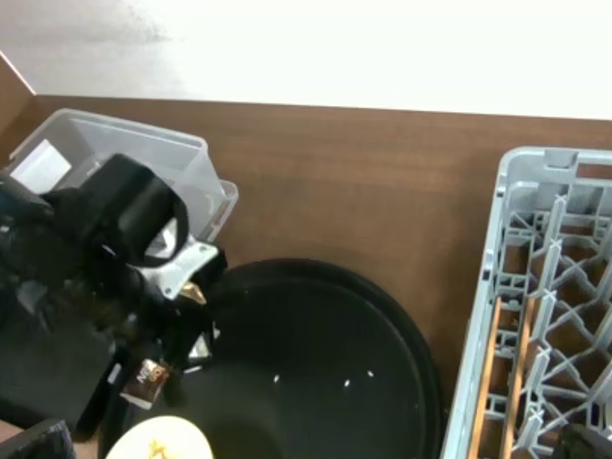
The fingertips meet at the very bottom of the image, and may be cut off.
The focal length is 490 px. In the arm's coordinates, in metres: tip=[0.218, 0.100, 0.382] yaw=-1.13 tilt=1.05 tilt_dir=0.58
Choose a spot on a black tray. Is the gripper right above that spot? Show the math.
Black tray: pixel (325, 432)
Going straight down, the gripper lands: below the picture
Error right in the picture ≈ -0.079 m
Error up in the picture ≈ 0.118 m
Picture right, in the arm's axes = (cos(yaw), sin(yaw)) = (cos(-1.13), sin(-1.13)) = (0.427, -0.904)
Picture up, in the arm's axes = (-sin(yaw), cos(yaw)) = (0.904, 0.427)
Move = error right × picture right + error up × picture up = -0.079 × (0.427, -0.904) + 0.118 × (0.904, 0.427) = (0.073, 0.122) m
Target = tip + move = (0.218, 0.100) + (0.073, 0.122) = (0.291, 0.222) m
Length of the move = √(0.073² + 0.122²) = 0.142 m
Lined up (within 0.02 m)? 0.142 ≥ 0.02, so no
